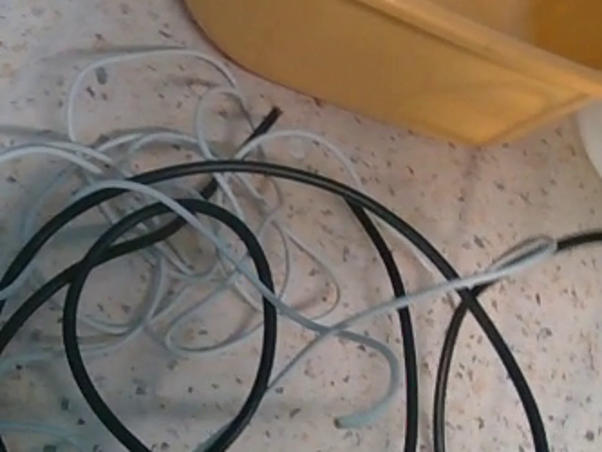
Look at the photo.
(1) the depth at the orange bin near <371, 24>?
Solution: 0.180 meters from the camera.
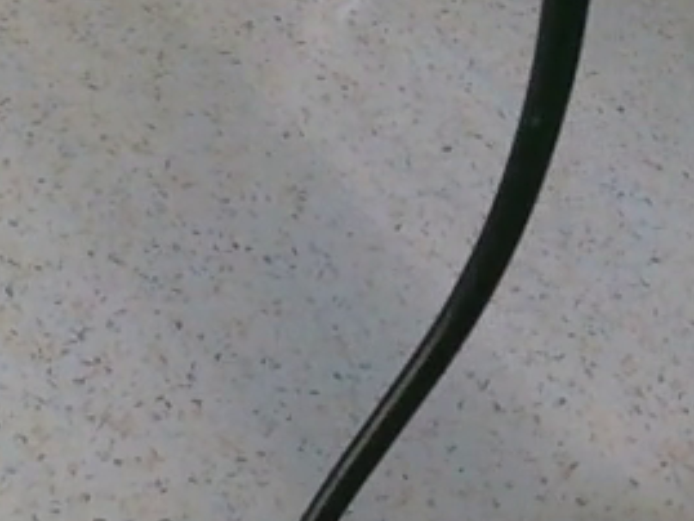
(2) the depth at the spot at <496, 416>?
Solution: 0.343 meters from the camera.
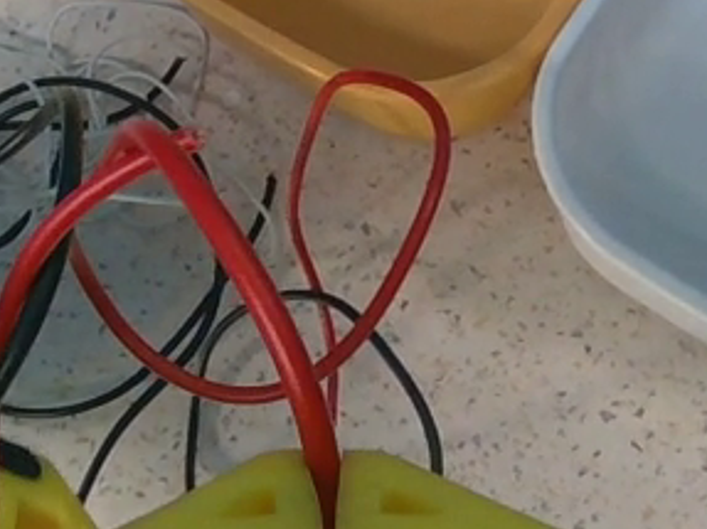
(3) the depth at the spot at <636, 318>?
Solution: 0.313 meters from the camera.
